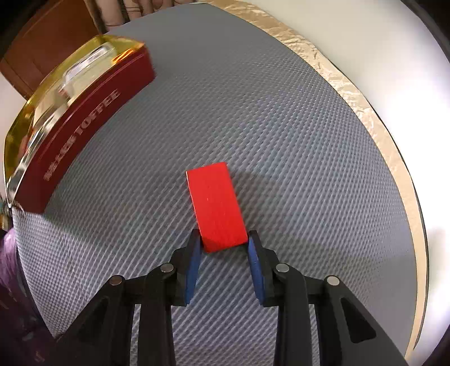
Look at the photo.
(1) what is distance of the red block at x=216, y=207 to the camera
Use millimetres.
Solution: 106 millimetres
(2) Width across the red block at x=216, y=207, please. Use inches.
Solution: 1.1 inches
